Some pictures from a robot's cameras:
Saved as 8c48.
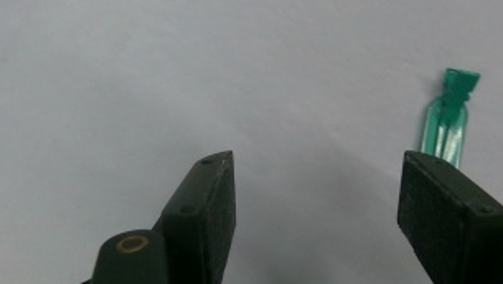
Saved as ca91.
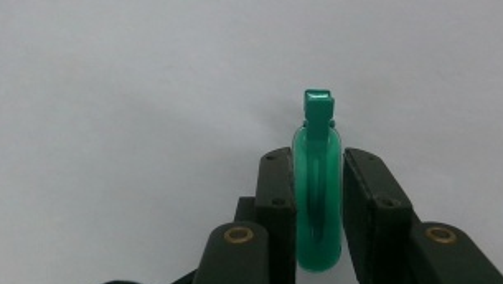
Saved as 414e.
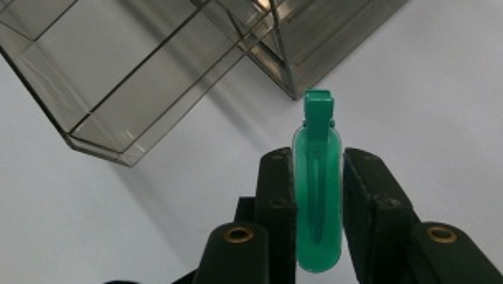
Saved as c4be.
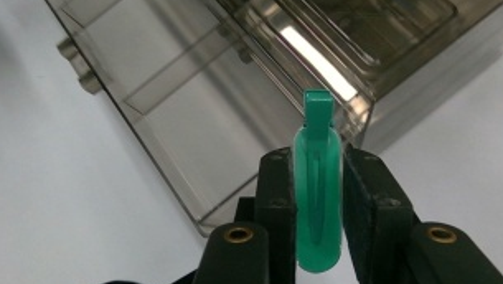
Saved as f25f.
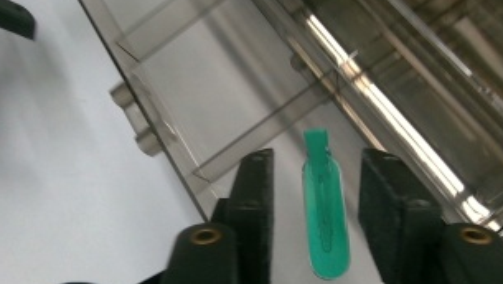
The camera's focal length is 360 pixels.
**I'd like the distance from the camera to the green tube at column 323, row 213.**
10.9 cm

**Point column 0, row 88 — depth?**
28.9 cm

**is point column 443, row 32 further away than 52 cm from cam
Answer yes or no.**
No

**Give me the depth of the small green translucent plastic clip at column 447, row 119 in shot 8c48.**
12.5 cm

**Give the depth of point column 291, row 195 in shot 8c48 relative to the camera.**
13.3 cm

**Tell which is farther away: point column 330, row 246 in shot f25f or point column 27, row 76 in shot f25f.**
Point column 27, row 76 in shot f25f

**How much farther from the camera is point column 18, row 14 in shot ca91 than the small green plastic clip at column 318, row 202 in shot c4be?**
5.4 cm

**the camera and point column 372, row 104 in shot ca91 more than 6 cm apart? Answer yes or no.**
Yes

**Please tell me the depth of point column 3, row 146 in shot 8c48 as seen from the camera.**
14.3 cm

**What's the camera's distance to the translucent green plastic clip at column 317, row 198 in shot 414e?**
9.5 cm

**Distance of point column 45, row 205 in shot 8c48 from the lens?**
14.2 cm

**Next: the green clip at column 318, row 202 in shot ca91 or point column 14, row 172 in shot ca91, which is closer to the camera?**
The green clip at column 318, row 202 in shot ca91

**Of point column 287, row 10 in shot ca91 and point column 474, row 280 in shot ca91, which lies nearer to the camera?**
Point column 474, row 280 in shot ca91

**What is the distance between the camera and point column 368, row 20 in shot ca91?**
12.7 cm

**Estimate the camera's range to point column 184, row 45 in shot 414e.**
12.0 cm

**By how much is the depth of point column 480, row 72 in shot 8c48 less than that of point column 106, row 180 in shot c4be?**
13.3 cm

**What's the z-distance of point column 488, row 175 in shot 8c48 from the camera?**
12.6 cm

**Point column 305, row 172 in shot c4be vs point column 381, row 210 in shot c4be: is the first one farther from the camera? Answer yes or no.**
Yes

